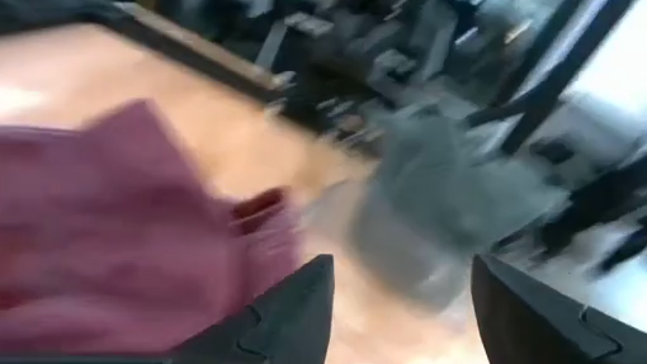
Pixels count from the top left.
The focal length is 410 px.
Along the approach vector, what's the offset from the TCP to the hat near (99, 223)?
4.1 inches forward.
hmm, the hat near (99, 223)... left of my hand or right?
The answer is left.
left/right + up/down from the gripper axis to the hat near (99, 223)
It's 6.1 inches left and 1.2 inches down in the gripper's frame.
